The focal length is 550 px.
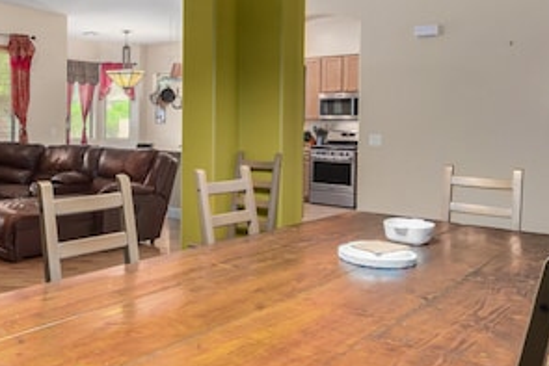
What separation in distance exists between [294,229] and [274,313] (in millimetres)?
1047

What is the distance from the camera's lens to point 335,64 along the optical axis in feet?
26.9

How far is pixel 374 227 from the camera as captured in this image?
2.50 meters

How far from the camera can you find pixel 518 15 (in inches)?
183

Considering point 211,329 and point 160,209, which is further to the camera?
point 160,209

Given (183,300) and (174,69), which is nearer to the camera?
(183,300)

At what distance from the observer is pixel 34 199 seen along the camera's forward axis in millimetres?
5251

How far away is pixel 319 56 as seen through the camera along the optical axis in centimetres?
843

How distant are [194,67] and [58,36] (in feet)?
18.7

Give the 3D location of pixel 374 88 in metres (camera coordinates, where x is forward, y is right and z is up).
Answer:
(5.26, 0.90, 0.90)

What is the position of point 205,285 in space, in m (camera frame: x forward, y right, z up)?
(1.53, -0.20, -0.28)

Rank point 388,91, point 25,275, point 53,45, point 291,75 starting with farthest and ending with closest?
point 53,45
point 388,91
point 25,275
point 291,75

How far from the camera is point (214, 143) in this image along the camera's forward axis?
3340 millimetres

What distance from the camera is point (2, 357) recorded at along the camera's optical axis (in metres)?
1.00

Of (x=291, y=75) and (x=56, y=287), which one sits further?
(x=291, y=75)

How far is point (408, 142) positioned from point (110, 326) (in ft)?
14.1

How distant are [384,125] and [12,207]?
3475mm

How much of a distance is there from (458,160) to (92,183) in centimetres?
373

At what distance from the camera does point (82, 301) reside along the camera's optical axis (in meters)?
1.34

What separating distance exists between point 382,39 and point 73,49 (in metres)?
7.10

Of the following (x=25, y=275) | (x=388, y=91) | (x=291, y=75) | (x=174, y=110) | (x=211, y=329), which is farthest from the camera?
(x=174, y=110)

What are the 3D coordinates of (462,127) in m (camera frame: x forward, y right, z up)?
(4.91, 1.53, 0.49)

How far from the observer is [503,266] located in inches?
77.0
